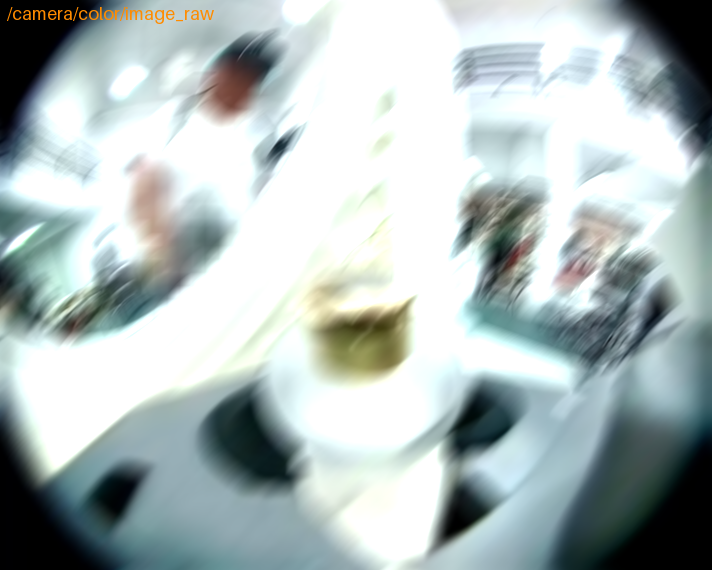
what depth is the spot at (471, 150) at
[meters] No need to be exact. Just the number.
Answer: 2.36
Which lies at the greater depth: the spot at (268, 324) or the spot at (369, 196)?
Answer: spot at (369, 196)
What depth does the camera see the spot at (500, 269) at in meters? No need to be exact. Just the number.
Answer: 2.44
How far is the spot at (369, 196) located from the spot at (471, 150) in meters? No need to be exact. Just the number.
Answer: 3.94
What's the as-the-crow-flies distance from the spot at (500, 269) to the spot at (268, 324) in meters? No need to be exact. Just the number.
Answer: 3.47
